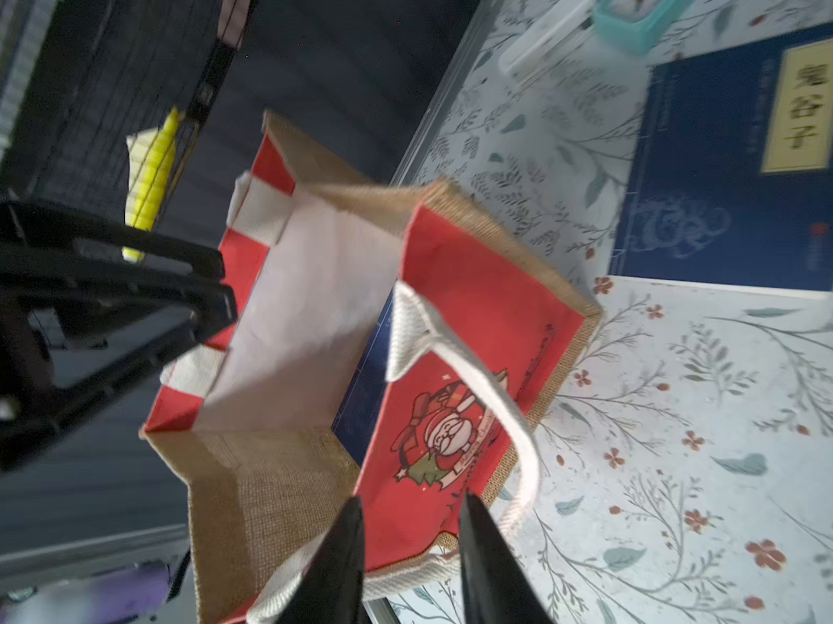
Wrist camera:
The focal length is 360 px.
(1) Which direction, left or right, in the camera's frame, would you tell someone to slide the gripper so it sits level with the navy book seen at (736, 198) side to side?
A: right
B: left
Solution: A
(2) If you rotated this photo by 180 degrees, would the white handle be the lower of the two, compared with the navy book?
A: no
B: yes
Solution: A
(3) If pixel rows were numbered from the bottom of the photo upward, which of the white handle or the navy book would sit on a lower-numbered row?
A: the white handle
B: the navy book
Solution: A
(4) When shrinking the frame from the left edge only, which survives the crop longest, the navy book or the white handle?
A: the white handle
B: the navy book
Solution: B
